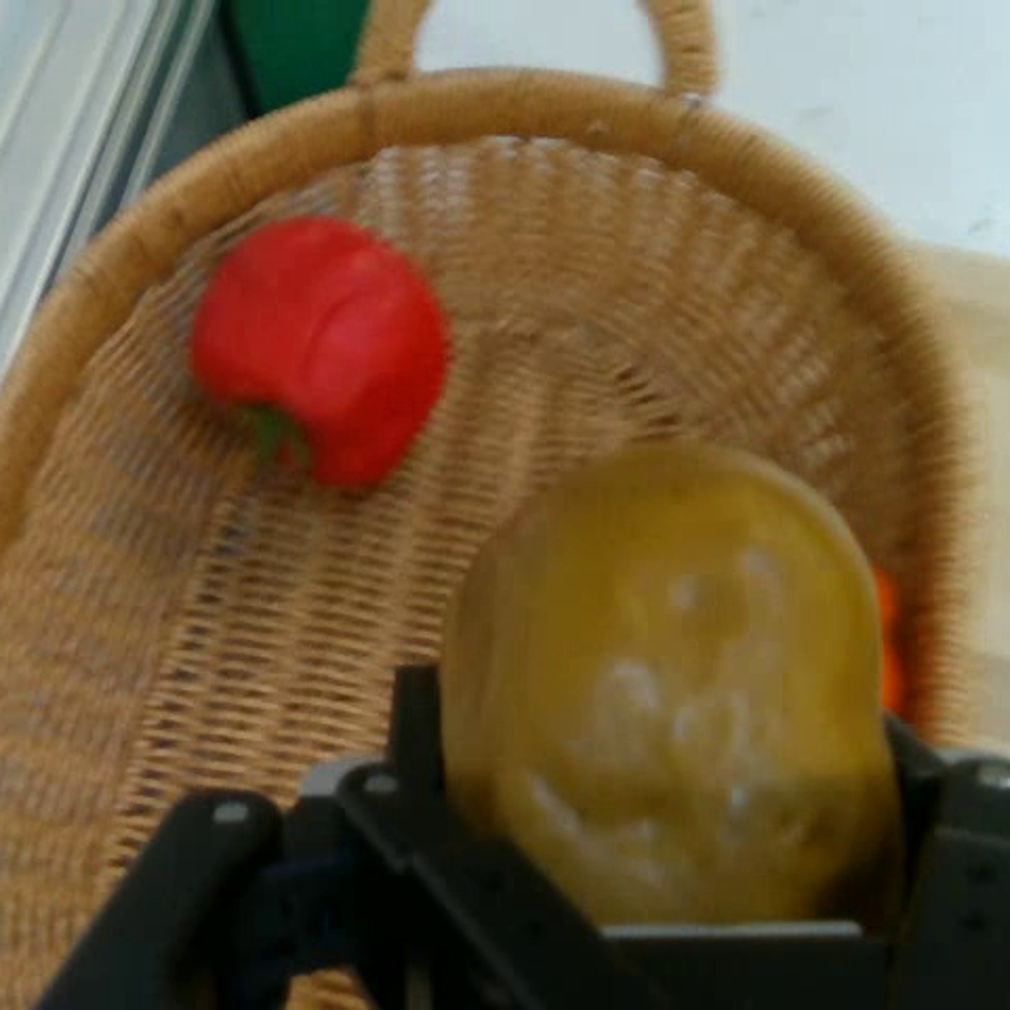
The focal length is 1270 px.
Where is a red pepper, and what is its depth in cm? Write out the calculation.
Position in the image: (320, 325)
Edge pixels: (213, 275), (427, 412)
Span in the image = √((427 − 213)² + (412 − 275)²) = 254 px
Real span ≈ 7.6 cm
Depth = focal length × real span ÷ span in the image = 1270 × 7.6 ÷ 254 = 38.0 cm
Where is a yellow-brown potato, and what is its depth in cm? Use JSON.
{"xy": [661, 661], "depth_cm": 13.4}
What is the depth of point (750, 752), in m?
0.133
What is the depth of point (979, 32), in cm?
47.6
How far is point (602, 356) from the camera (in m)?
0.417
